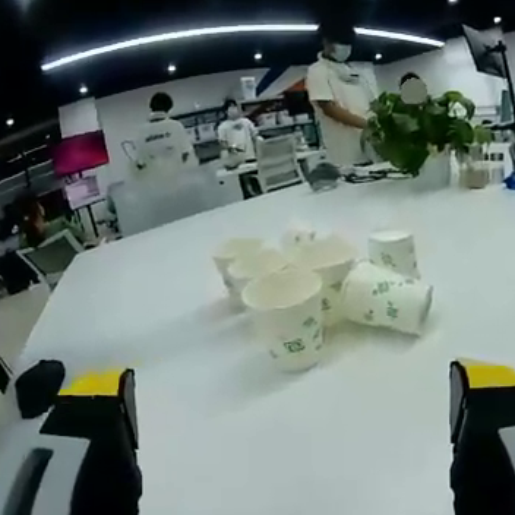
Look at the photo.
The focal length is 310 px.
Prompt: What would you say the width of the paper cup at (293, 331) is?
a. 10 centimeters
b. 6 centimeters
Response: b. 6 centimeters

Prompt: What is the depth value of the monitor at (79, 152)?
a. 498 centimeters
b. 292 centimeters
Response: b. 292 centimeters

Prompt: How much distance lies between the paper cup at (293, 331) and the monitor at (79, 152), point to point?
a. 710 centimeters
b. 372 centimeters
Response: b. 372 centimeters

